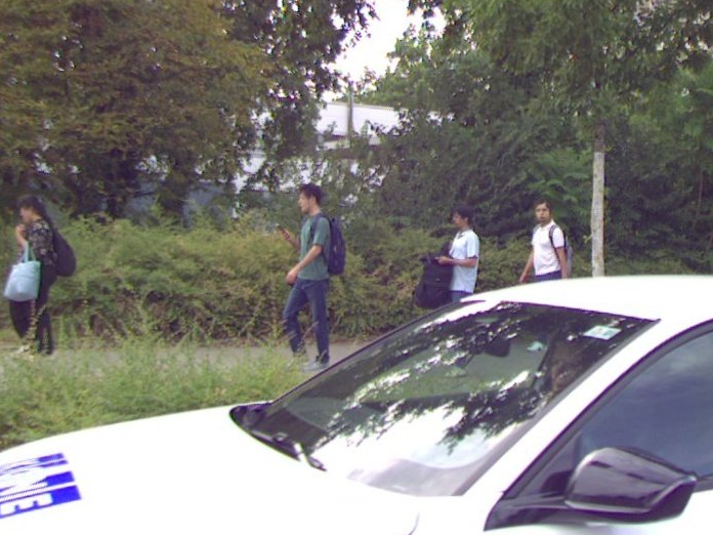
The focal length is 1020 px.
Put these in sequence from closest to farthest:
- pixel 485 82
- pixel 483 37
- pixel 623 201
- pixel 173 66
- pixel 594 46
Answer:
1. pixel 594 46
2. pixel 483 37
3. pixel 623 201
4. pixel 485 82
5. pixel 173 66

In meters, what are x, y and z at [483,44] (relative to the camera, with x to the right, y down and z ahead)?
(0.93, -1.54, 7.26)

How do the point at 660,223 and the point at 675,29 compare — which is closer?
the point at 675,29

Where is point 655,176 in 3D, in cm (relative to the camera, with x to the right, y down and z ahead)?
(441, -128, 1459)

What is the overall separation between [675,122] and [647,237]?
5.42ft

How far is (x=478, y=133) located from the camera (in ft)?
48.5

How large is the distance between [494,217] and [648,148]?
2859mm

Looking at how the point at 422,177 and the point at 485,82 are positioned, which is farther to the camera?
the point at 485,82

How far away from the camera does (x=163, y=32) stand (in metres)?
23.8

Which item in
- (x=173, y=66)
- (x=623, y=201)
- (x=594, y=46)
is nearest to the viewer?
(x=594, y=46)

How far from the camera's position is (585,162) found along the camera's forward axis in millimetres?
13748

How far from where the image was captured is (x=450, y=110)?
1613cm

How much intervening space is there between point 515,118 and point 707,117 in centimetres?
353

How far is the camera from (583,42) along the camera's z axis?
6.43 m

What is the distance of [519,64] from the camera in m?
7.43

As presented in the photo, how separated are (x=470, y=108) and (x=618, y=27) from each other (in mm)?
7089

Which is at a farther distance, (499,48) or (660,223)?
(660,223)

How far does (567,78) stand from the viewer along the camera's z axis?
700 centimetres

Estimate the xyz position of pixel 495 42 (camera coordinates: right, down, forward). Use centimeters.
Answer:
(101, -155, 722)

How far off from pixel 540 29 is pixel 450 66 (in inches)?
389

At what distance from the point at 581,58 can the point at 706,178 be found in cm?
1053

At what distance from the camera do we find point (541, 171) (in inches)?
550

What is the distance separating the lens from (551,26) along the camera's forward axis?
20.5 ft
